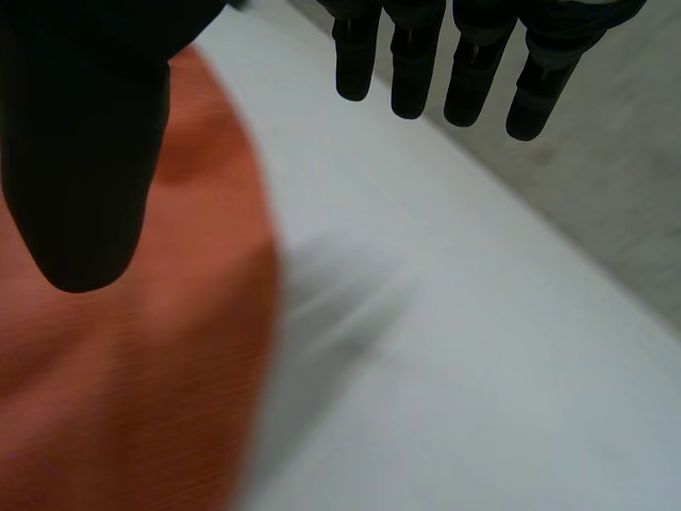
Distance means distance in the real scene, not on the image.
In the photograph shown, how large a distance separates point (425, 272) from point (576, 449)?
17.3cm

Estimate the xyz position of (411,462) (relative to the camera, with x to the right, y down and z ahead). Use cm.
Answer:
(4.1, 11.5, 22.8)

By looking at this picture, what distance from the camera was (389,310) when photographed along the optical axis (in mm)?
307

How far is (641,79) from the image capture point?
0.542 m

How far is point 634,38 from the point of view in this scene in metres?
0.533

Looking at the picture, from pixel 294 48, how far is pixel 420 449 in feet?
1.836

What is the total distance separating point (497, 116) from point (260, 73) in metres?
0.380

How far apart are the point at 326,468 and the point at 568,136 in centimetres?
59.6

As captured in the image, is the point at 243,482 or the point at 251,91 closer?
the point at 243,482

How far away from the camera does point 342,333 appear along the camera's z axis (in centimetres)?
26.8

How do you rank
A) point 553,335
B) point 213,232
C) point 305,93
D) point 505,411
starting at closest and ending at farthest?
point 213,232
point 505,411
point 553,335
point 305,93

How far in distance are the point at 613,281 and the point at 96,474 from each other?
689 millimetres

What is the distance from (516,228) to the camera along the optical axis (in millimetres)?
562

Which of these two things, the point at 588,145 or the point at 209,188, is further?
the point at 588,145

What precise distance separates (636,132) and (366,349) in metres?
0.533

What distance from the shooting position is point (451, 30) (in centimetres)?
64.9

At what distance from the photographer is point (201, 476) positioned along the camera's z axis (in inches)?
6.77

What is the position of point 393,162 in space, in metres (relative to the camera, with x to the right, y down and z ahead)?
(0.066, -0.106, 0.496)

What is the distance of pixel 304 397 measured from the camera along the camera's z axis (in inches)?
8.79

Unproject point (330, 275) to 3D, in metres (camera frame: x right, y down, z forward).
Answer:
(-0.005, 0.016, 0.301)

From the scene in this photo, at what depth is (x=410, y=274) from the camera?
352 mm

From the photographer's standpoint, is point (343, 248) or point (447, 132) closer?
point (343, 248)

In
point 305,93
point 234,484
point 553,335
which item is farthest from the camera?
point 305,93
